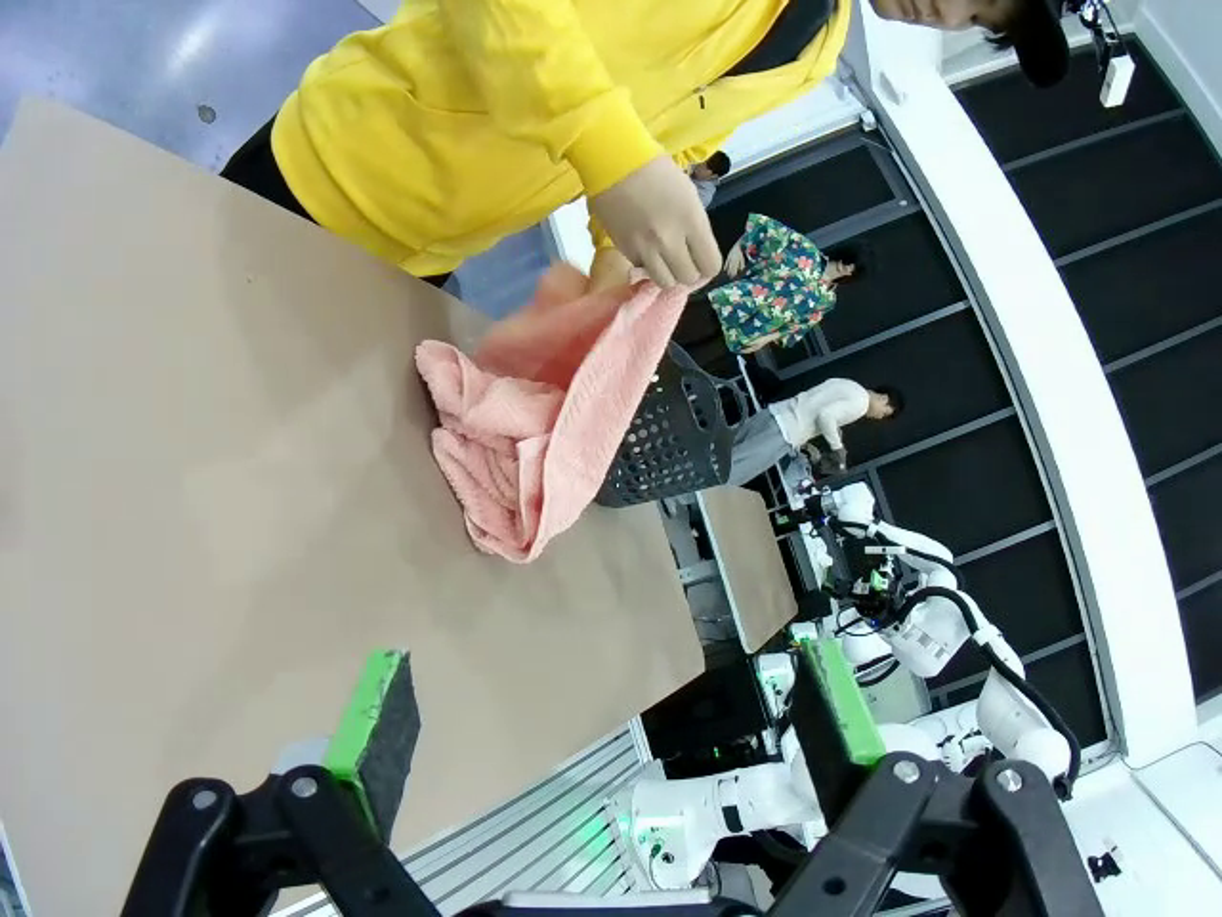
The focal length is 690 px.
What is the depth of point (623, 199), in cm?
56.3
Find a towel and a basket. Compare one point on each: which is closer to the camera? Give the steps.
Towel: at (537, 409), depth: about 70.2 cm
Basket: at (676, 444), depth: about 96.5 cm
Comparison: 70.2 < 96.5
Closer: towel
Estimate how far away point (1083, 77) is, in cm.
329.1
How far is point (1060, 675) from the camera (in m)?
3.581
